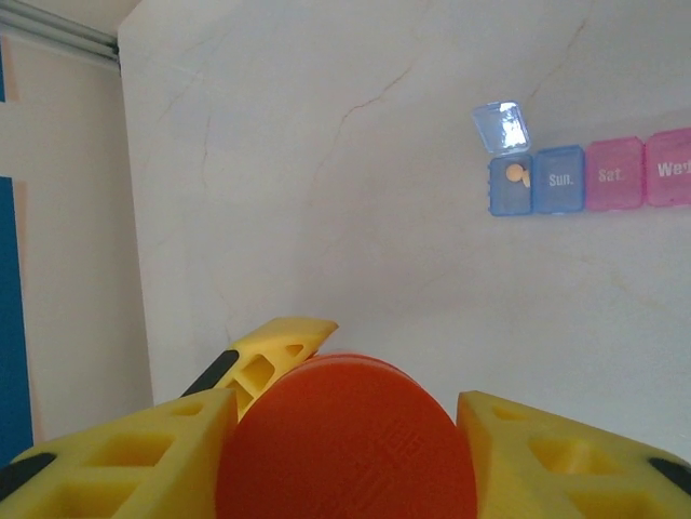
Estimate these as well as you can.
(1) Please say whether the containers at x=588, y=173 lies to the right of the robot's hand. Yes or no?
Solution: yes
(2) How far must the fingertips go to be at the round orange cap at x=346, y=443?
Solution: 1.0 centimeters
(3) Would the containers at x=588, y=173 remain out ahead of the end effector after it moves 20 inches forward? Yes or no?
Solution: no
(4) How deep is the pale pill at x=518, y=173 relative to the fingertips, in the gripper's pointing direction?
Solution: 19.5 centimeters
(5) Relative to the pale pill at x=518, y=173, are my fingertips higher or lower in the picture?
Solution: lower
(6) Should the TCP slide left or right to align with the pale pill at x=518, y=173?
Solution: right
